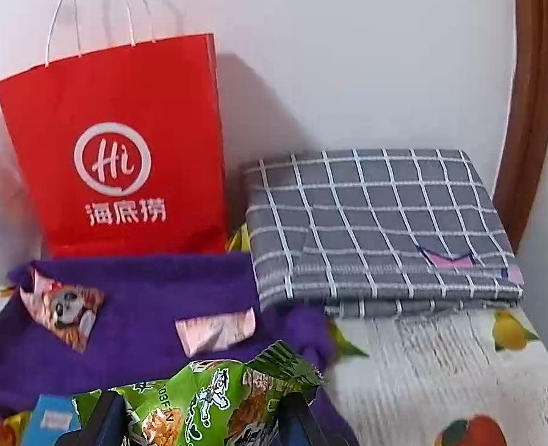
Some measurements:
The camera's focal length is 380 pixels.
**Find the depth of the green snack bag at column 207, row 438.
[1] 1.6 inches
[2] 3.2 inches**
[2] 3.2 inches

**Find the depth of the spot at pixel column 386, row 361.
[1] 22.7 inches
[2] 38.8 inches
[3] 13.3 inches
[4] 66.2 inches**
[3] 13.3 inches

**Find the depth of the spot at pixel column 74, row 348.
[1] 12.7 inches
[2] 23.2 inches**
[1] 12.7 inches

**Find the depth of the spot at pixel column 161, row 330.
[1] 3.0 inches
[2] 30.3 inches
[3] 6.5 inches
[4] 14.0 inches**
[4] 14.0 inches

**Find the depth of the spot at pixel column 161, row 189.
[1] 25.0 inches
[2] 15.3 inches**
[2] 15.3 inches

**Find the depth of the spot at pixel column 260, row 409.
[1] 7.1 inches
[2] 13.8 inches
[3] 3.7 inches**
[3] 3.7 inches

